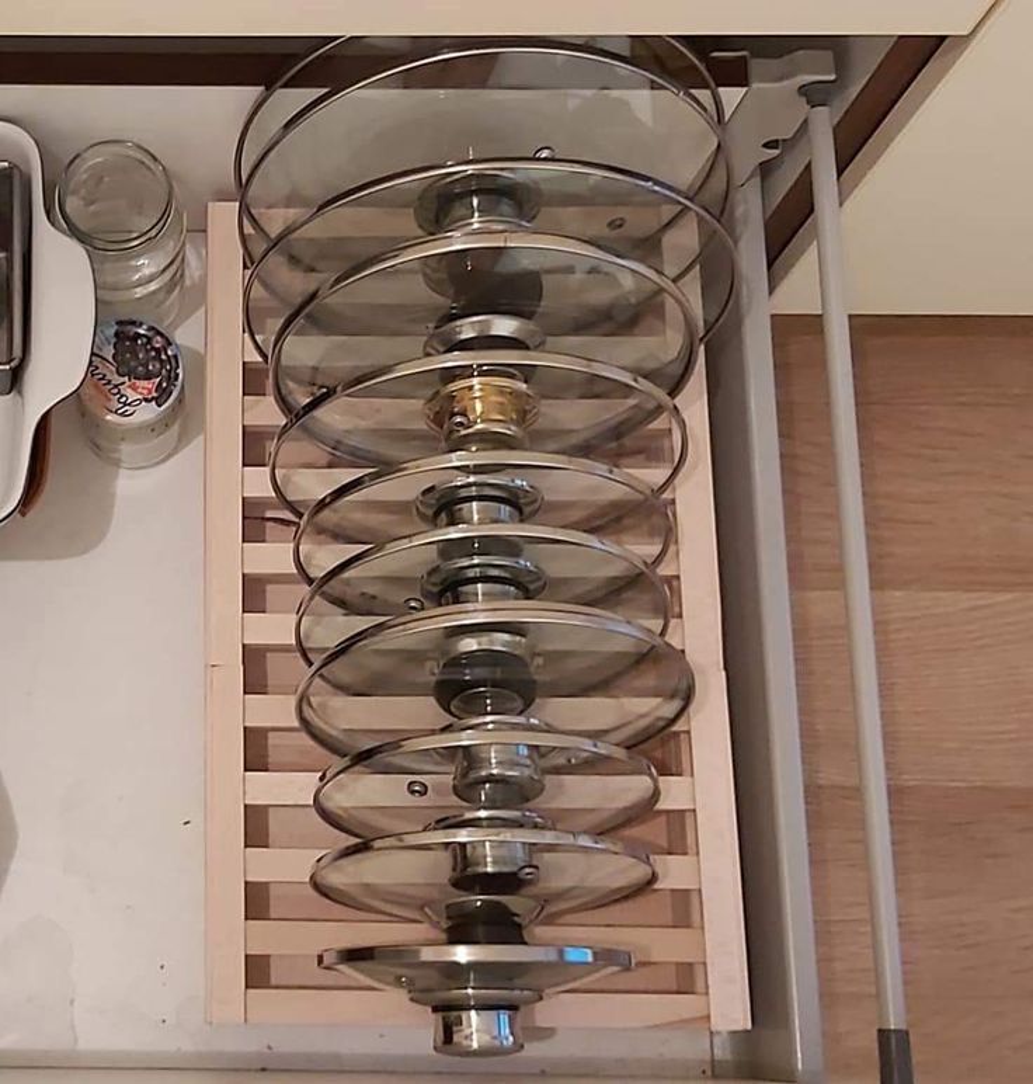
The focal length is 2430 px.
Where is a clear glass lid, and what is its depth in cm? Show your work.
Position in the image: (475, 117)
Edge pixels: (243, 134), (719, 96)
Span in pixels = sqrt((719 - 243)**2 + (134 - 96)**2) = 478 px
Physical span ~ 25.5 cm
Depth = focal length * physical span / span in pixels = 2430 * 25.5 / 478 = 129.6 cm
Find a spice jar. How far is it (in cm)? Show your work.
Position in the image: (127, 228)
Edge pixels: (98, 143), (157, 323)
Span in pixels = sqrt((157 - 98)**2 + (323 - 143)**2) = 189 px
Physical span ~ 11.2 cm
Depth = focal length * physical span / span in pixels = 2430 * 11.2 / 189 = 144.0 cm
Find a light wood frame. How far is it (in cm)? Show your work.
Position in the image: (278, 794)
Edge pixels: (205, 541), (733, 1029)
Span in pixels = sqrt((733 - 205)**2 + (1029 - 541)**2) = 719 px
Physical span ~ 41.4 cm
Depth = focal length * physical span / span in pixels = 2430 * 41.4 / 719 = 139.9 cm
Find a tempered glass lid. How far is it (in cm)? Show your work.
Position in the image: (497, 205)
Edge pixels: (261, 256), (703, 209)
Span in pixels = sqrt((703 - 261)**2 + (256 - 209)**2) = 444 px
Physical span ~ 24.2 cm
Depth = focal length * physical span / span in pixels = 2430 * 24.2 / 444 = 132.4 cm
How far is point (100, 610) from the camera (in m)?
1.466
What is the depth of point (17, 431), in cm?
139.8
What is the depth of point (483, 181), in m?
1.289
